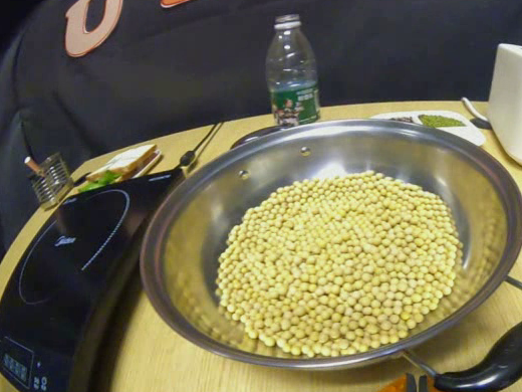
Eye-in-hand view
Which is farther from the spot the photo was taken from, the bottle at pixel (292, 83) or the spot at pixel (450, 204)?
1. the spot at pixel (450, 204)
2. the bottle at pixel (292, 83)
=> 2.
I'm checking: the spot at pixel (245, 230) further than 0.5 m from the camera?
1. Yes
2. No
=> 2.
